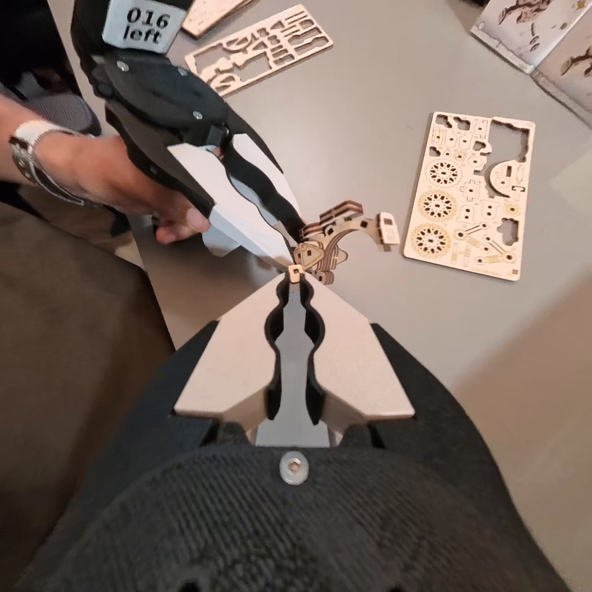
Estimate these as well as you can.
Q1. distance from camera to the spot at (173, 418)? A rough figure will do. Answer in a sentence.
A1. Seen from the camera, the spot at (173, 418) lies at a depth of 6 cm.

Q2. distance from camera to the spot at (400, 223)? A rough figure will do. Answer in a sentence.
A2. Seen from the camera, the spot at (400, 223) lies at a depth of 23 cm.

Q3. distance from camera to the spot at (423, 538)? A rough figure will do. Answer in a sentence.
A3. Seen from the camera, the spot at (423, 538) lies at a depth of 4 cm.

Q4. distance from camera to the spot at (1, 534)? A rough figure will do. Answer in a sentence.
A4. Seen from the camera, the spot at (1, 534) lies at a depth of 14 cm.

Q5. distance from camera to the spot at (480, 234)? A rough figure will do. Answer in a sentence.
A5. Seen from the camera, the spot at (480, 234) lies at a depth of 21 cm.

Q6. distance from camera to the spot at (312, 402)? A rough figure will do. Answer in a sentence.
A6. Seen from the camera, the spot at (312, 402) lies at a depth of 8 cm.

Q7. If I drew a straight line from the spot at (312, 402) to the spot at (173, 418), how long would it be? A rough figure will do. Answer in a sentence.
A7. Measured in 3D, the distance from the spot at (312, 402) to the spot at (173, 418) is 4 cm.

Q8. Distance of the spot at (335, 80) from camera < 10 cm?
A8. No.

